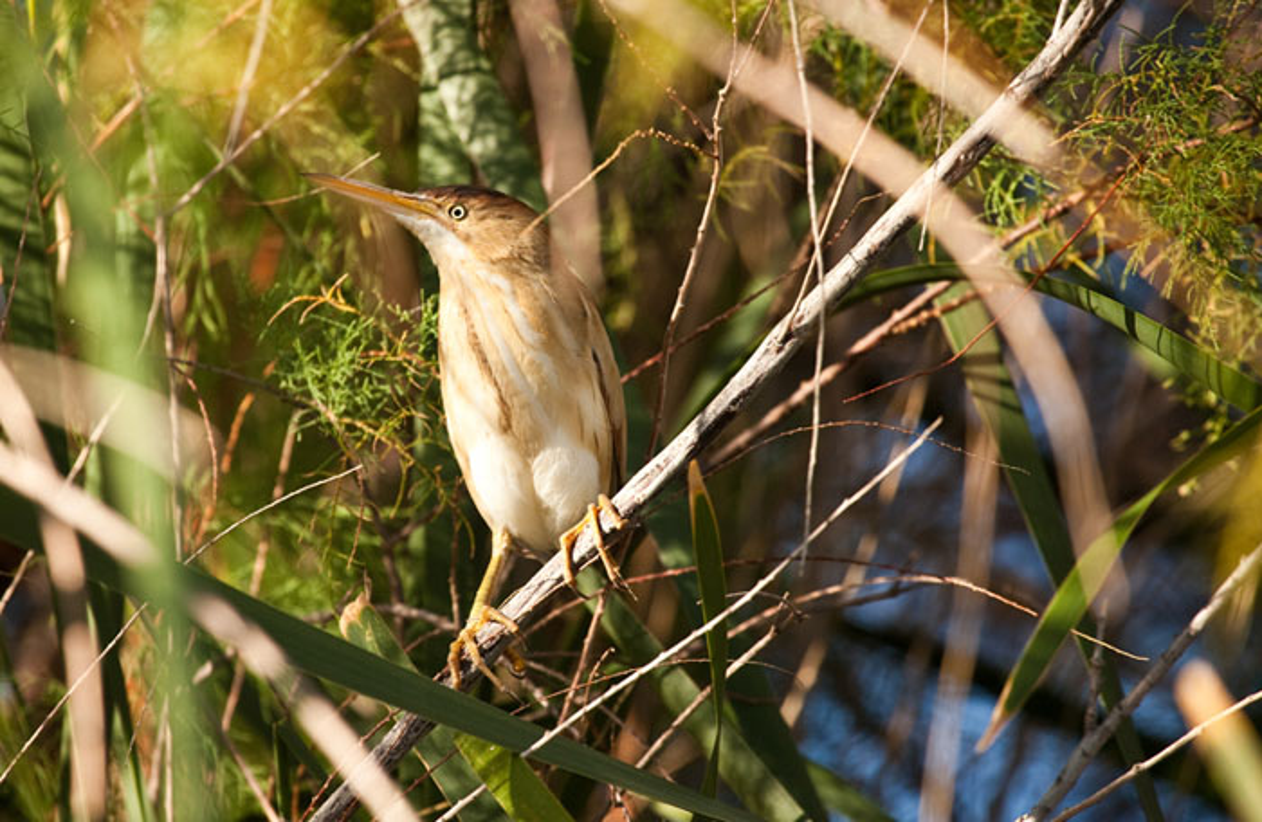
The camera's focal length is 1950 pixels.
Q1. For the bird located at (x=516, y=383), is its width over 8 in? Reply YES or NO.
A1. NO

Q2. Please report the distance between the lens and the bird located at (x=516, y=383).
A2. approximately 978 mm

